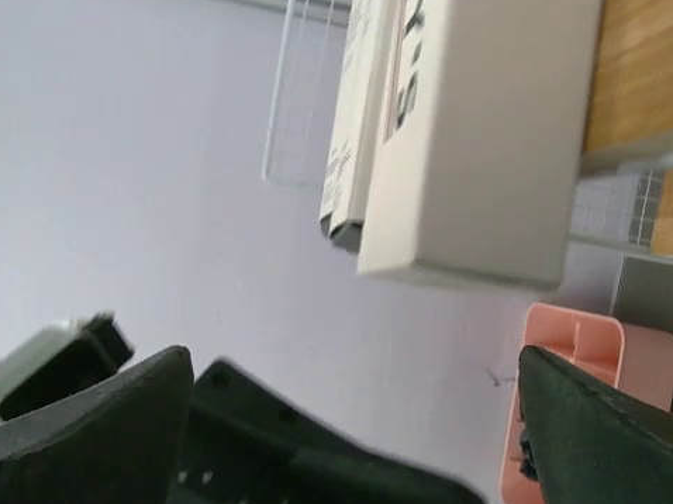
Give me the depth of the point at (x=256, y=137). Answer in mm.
Approximately 738 millimeters

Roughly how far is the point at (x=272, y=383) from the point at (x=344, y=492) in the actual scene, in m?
Approximately 0.603 meters

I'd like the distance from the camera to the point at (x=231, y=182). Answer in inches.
Approximately 29.1 inches

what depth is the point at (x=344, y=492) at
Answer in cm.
Approximately 18.1 centimeters

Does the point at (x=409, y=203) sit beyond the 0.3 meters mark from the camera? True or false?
False

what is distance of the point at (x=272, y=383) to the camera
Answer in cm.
Approximately 76.8 centimeters

